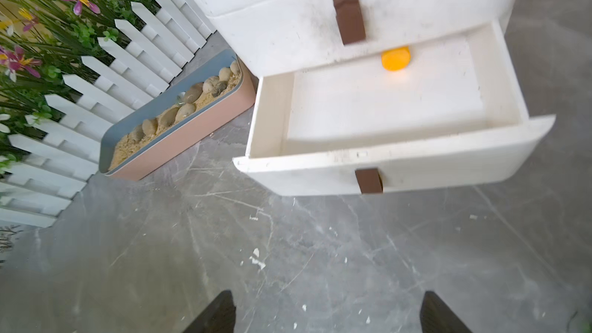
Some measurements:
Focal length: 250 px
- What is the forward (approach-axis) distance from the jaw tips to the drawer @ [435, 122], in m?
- approx. 0.204 meters
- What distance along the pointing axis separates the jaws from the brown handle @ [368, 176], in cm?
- approx. 13.2 centimeters
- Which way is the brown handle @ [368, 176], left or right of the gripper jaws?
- right
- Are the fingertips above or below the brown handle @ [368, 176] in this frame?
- below
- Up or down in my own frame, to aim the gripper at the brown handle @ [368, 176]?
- down
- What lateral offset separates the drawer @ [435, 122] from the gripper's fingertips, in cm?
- right by 12.4 centimeters
